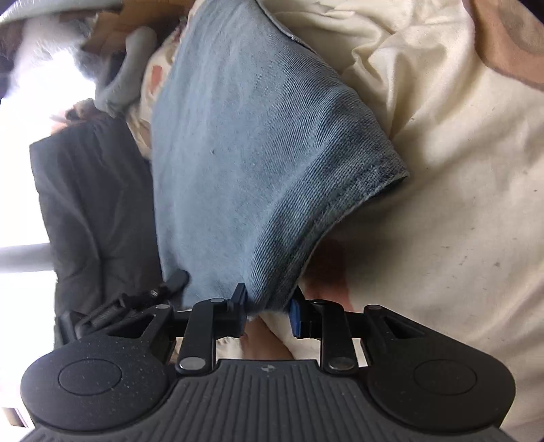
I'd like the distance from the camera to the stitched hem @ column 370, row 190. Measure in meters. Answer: 0.096 m
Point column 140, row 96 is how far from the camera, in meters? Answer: 0.606 m
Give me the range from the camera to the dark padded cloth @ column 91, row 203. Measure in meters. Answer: 0.632 m
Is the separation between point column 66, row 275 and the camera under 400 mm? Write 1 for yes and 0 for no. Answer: 0
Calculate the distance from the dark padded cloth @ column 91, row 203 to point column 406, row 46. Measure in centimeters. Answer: 81.9 cm
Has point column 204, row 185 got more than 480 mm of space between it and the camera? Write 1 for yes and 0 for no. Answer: 0
